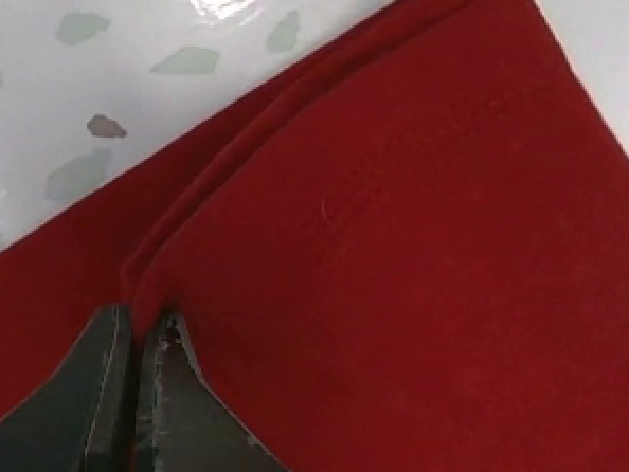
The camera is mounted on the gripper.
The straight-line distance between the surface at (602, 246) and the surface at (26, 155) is 0.134 m.
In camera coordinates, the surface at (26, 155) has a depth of 0.180 m.
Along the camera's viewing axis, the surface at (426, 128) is 0.192 m out.
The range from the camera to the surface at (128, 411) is 0.100 m.
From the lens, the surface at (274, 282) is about 0.195 m away.
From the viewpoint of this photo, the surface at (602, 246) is 0.203 m away.
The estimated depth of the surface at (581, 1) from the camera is 0.192 m.
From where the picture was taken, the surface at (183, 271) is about 0.190 m away.
